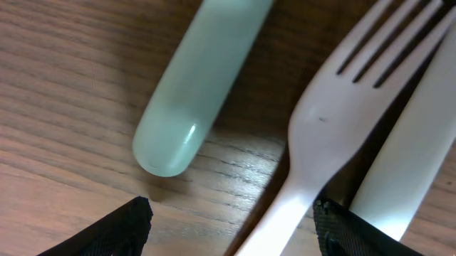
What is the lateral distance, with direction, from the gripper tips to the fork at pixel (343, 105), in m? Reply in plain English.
I'd say 0.038 meters right.
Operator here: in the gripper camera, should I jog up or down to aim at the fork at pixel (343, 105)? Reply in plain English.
Shift up, then it points at the fork at pixel (343, 105).
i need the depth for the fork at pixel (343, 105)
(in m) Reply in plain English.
0.076 meters or so.
